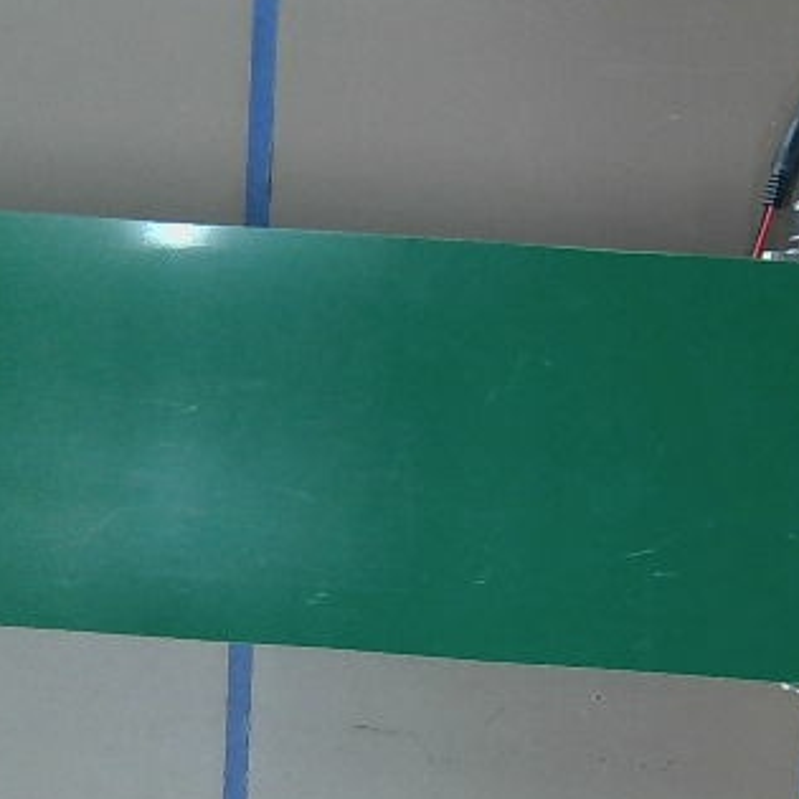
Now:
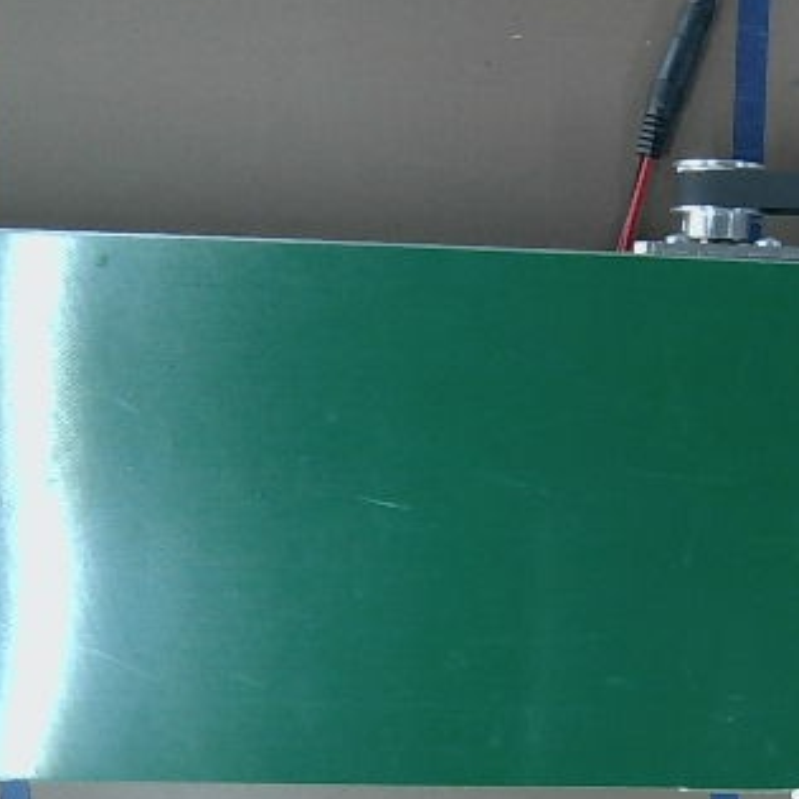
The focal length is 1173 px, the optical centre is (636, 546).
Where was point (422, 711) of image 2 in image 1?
[582, 608]
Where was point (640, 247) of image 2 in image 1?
[767, 255]
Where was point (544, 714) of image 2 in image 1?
[678, 615]
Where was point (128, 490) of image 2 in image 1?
[373, 425]
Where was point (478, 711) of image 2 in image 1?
[626, 610]
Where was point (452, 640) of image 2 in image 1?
[609, 552]
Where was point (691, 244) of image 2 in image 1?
out of view
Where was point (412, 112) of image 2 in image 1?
[592, 170]
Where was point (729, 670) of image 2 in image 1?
out of view
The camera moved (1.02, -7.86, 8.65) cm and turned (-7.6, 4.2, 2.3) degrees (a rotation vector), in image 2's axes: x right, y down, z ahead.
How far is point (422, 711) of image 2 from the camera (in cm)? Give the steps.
Match in image 1: (582, 608)
Lens distortion: small
Corrected for the turn = (582, 608) rotated by (7.6, -4.2, -2.3) degrees = (495, 456)
Disparity in y = 456 - 711 = -255 px
Pixels from centre = 456 - 546 = -90 px
Depth = (focal length × move down - pixels from centre × move ahead) / disparity = (1173 × (-7.86) - (-90) × 8.65) / (-255) = (-9219.78 - (-778.5)) / (-255) = -8441.28 / (-255) = 33.1 cm
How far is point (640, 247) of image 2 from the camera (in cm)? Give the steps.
Match in image 1: (767, 255)
Lens distortion: small
Corrected for the turn = (767, 255) rotated by (7.6, -4.2, -2.3) degrees = (669, 82)
Disparity in y = 82 - 247 = -165 px
Pixels from centre = 82 - 546 = -464 px
Depth = (focal length × move down - pixels from centre × move ahead) / disparity = (1173 × (-7.86) - (-464) × 8.65) / (-165) = (-9219.78 - (-4013.6)) / (-165) = -5206.18 / (-165) = 31.6 cm
